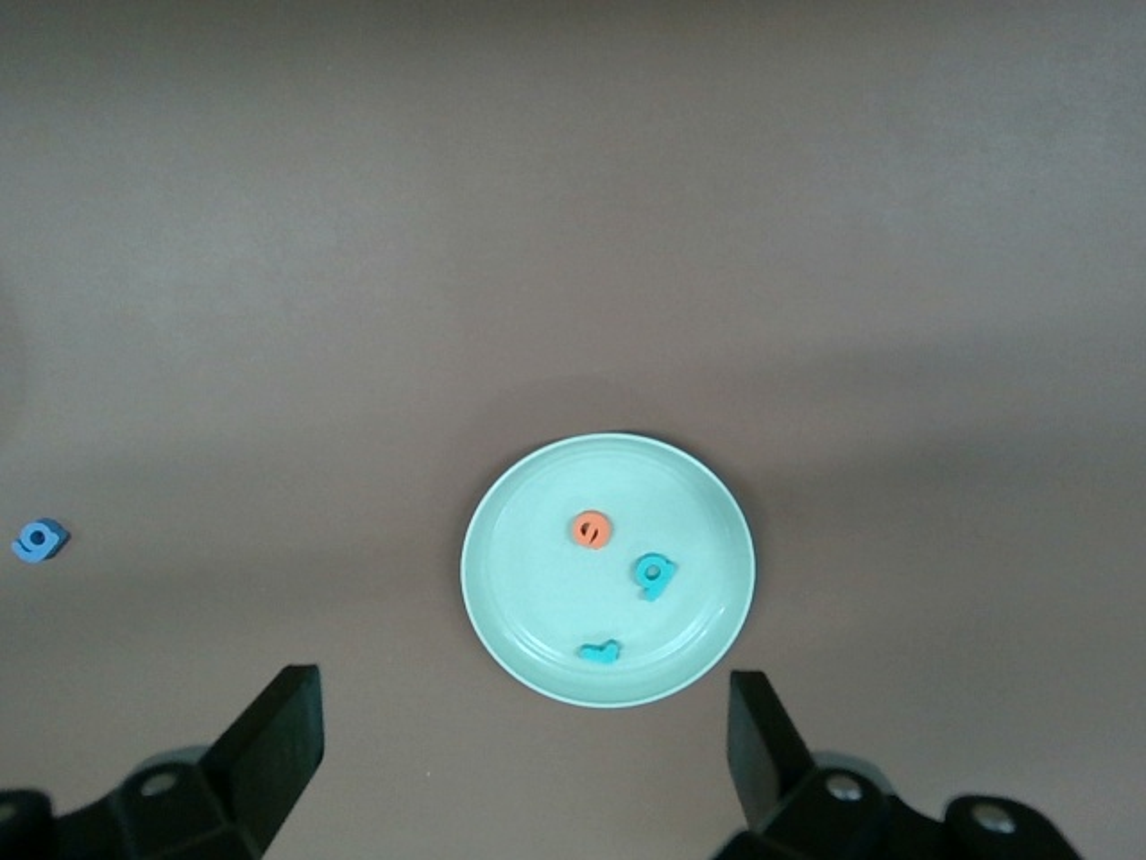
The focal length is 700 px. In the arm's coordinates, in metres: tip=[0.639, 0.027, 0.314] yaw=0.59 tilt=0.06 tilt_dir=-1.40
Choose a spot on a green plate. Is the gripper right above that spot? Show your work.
Green plate: pixel (529, 617)
Spot straight below the gripper: (567, 446)
Gap right in the image ~ -0.030 m
Gap up in the image ~ -0.128 m
Image right, in the arm's axes = (cos(yaw), sin(yaw)) = (cos(0.59), sin(0.59)) = (0.831, 0.556)
Image up, in the arm's axes = (-sin(yaw), cos(yaw)) = (-0.556, 0.831)
Move = gap right * image right + gap up * image up = -0.030 * (0.831, 0.556) + (-0.128) * (-0.556, 0.831) = (0.046, -0.123) m
Target = tip + move = (0.639, 0.027) + (0.046, -0.123) = (0.685, -0.096) m
Distance to move = sqrt(0.046**2 + (-0.123)**2) = 0.131 m
Lined up (within 0.02 m)? 0.131 >= 0.02, so no
